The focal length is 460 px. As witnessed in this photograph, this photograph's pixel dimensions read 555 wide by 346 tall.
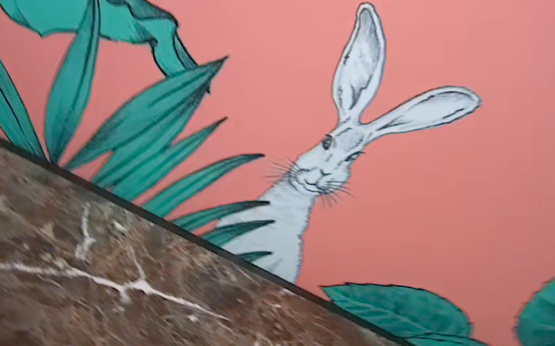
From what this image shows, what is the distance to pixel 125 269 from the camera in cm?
43.5

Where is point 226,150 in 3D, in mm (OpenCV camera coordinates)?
(-61, -23, 514)

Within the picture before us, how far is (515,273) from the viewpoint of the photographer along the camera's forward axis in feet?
2.224

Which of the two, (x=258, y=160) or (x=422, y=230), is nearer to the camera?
(x=258, y=160)

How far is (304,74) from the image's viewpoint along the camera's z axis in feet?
1.561

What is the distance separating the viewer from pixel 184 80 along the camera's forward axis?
459 mm

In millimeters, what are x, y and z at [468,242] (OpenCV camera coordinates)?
(218, 79, 637)

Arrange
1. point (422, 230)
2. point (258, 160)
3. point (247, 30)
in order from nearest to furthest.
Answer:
1. point (247, 30)
2. point (258, 160)
3. point (422, 230)

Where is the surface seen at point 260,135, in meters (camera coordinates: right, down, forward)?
(-0.024, -0.038, 0.508)

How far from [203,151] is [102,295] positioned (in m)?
0.185

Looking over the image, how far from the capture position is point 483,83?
0.510 m

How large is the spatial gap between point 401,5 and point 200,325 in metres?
0.333

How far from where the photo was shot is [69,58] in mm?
424

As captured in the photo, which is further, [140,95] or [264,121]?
[264,121]

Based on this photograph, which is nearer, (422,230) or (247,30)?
(247,30)

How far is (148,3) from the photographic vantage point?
40.9cm

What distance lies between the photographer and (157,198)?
535 mm

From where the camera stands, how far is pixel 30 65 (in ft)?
1.380

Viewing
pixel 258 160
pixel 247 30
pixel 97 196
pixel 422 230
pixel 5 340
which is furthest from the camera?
pixel 422 230

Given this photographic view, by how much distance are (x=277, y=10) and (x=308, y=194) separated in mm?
210

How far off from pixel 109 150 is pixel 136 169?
0.121 feet

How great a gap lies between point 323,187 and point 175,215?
0.175 m

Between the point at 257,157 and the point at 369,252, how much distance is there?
202mm
